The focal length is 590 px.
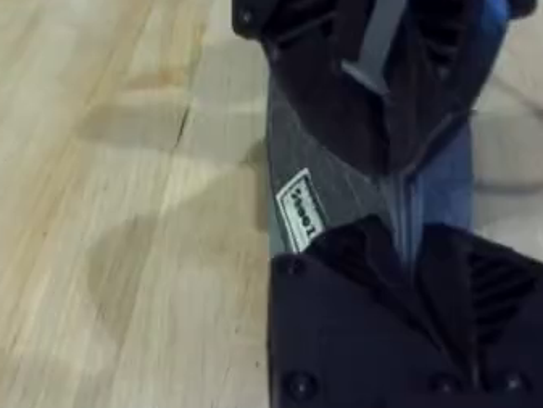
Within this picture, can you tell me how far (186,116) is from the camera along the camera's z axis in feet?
1.130

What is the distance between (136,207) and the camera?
305 millimetres

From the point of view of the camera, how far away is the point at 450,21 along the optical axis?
0.519 feet

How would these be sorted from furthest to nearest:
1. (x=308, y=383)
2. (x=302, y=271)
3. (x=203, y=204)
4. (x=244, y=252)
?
(x=203, y=204)
(x=244, y=252)
(x=302, y=271)
(x=308, y=383)

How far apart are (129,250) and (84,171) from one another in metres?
0.065

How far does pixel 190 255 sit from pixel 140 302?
32 mm

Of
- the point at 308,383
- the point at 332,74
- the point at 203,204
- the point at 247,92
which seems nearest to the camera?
the point at 308,383

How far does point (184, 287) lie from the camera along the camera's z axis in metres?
0.272

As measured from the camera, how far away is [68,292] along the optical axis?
0.277 metres

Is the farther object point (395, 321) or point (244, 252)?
point (244, 252)

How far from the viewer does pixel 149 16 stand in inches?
16.30

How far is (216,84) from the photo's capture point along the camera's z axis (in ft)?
1.180

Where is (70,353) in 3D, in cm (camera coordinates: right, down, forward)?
(-8.8, 6.6, 25.7)

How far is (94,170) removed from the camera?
1.064 feet

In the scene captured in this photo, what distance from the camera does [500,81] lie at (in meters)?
0.337

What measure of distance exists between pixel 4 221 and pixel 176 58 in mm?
150

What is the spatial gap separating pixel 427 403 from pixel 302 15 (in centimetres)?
12.7

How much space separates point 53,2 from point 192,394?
33.3 cm

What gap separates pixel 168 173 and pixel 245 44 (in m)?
0.116

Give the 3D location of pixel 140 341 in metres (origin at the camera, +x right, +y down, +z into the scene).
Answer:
(-0.057, 0.060, 0.257)

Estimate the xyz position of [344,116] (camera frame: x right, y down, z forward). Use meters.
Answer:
(0.022, -0.027, 0.181)

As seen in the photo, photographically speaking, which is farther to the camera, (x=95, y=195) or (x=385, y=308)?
(x=95, y=195)

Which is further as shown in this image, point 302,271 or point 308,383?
point 302,271
